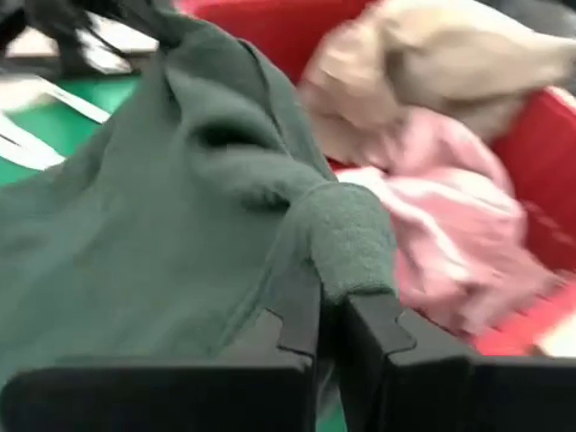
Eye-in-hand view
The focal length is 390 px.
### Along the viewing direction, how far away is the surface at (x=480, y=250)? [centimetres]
approx. 51.5 centimetres

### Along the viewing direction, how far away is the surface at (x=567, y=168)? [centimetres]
approx. 55.1 centimetres

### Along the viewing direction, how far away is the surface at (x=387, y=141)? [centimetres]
approx. 62.5 centimetres

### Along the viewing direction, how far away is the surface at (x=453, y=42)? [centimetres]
approx. 53.8 centimetres

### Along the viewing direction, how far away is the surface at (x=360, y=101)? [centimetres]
approx. 58.0 centimetres

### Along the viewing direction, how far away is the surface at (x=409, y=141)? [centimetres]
approx. 60.7 centimetres

